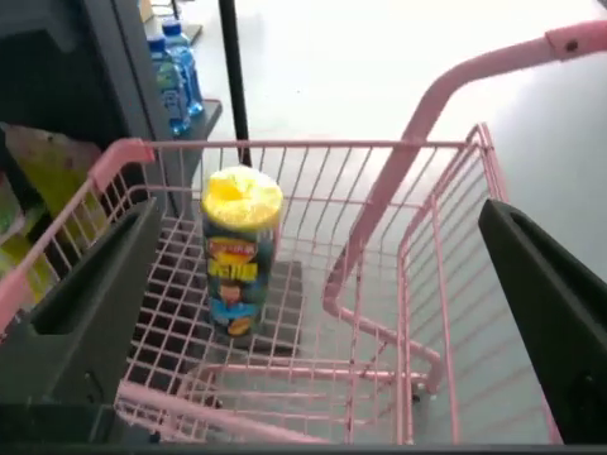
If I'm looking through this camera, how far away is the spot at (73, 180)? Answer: Approximately 22.2 in.
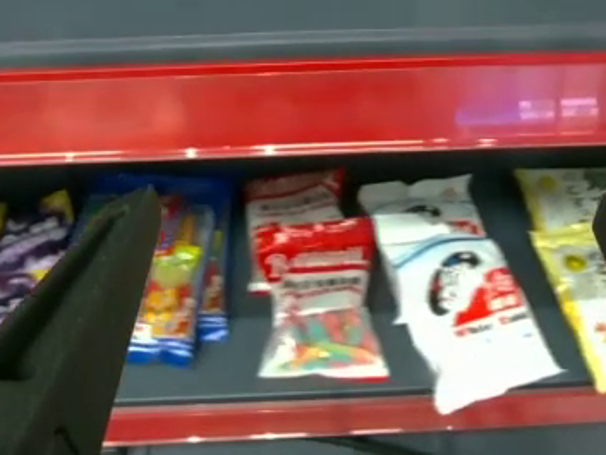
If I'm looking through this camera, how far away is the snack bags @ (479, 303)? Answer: Approximately 20.7 in.
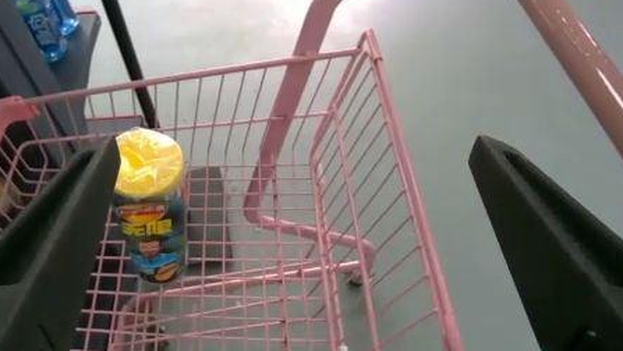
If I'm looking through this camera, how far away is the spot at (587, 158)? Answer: Approximately 57.5 in.
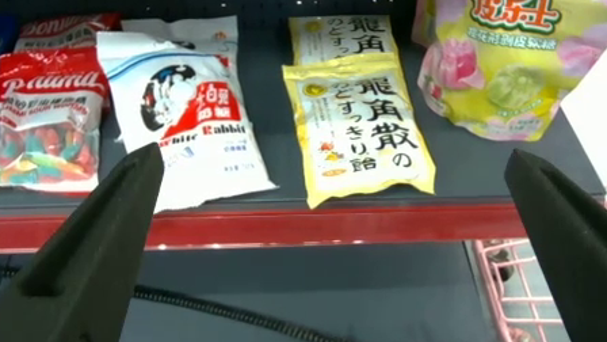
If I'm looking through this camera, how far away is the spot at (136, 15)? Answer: Approximately 21.7 in.
